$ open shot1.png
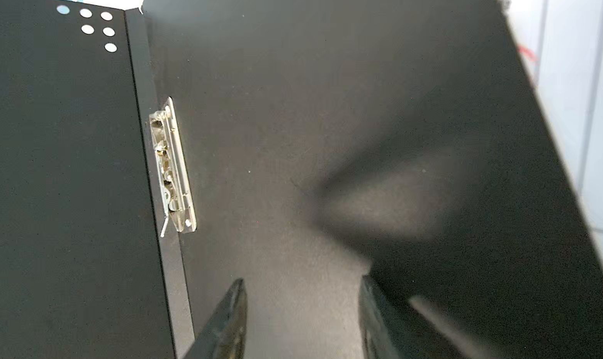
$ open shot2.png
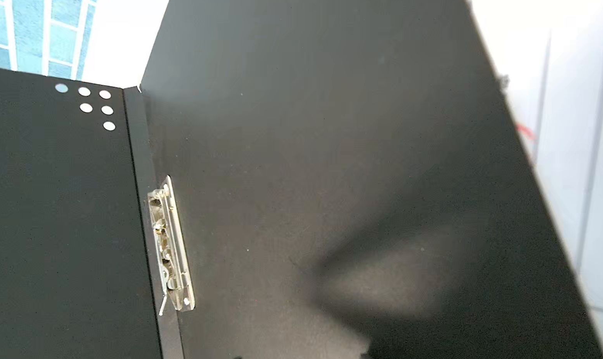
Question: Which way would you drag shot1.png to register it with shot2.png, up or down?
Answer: Down.

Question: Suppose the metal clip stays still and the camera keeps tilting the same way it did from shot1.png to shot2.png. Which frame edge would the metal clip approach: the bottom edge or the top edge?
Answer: The bottom edge.

